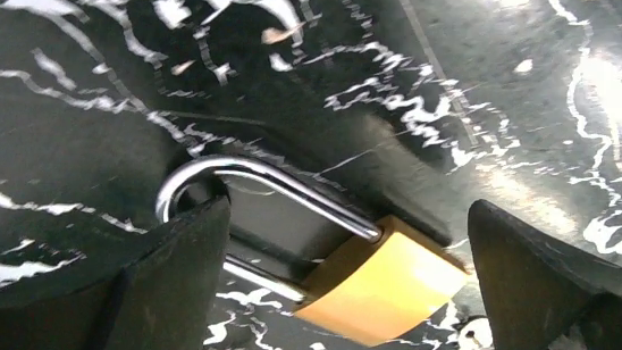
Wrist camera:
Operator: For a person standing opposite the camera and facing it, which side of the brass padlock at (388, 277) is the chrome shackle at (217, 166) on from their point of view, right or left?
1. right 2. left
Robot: 1
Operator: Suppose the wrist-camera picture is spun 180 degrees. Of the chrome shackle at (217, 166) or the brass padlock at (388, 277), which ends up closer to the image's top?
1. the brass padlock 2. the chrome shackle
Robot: 1
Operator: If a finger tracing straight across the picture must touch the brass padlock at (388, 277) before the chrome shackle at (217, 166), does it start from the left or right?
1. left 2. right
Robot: 2
